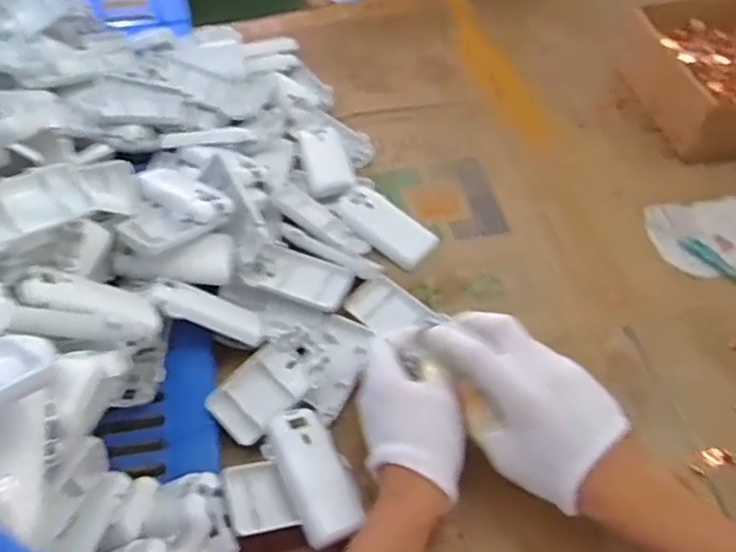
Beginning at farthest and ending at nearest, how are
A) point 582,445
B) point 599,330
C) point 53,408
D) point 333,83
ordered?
point 333,83
point 599,330
point 582,445
point 53,408

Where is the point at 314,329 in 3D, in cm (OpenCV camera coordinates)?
(-4.4, 4.4, 52.6)

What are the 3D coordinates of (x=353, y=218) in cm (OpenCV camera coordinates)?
(-1.4, -5.2, 58.6)

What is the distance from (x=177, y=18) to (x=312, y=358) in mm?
434

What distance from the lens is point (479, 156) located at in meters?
0.651

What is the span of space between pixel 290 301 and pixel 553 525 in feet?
0.841

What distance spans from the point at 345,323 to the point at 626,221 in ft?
0.928

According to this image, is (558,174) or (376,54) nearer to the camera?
(558,174)

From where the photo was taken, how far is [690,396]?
511mm

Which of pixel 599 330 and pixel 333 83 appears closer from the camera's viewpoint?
pixel 599 330

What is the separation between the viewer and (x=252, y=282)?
1.750 feet

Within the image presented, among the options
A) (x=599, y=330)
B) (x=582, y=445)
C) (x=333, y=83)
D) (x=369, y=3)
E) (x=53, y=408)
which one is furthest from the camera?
(x=369, y=3)

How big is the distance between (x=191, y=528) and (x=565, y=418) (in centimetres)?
23.3

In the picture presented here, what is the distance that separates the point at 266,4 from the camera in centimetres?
217.3

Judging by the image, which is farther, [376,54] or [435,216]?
[376,54]

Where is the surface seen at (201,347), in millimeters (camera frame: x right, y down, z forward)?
(-131, 56, 493)

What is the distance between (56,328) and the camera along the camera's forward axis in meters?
0.352

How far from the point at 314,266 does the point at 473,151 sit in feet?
0.721

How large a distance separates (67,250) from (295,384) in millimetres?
192

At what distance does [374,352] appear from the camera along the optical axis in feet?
1.553

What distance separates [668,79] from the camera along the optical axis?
661mm

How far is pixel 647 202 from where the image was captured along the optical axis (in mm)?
630

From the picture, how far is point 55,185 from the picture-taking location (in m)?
0.419
